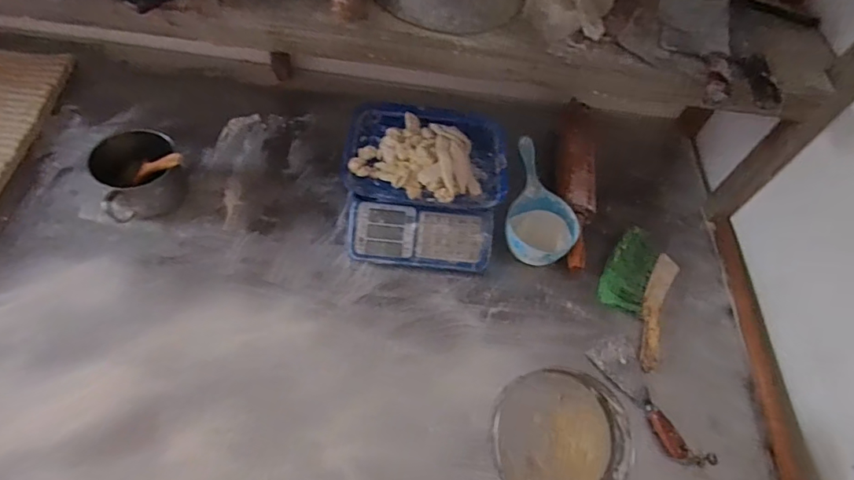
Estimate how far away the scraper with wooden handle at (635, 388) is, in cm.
77.7
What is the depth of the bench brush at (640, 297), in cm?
87.5
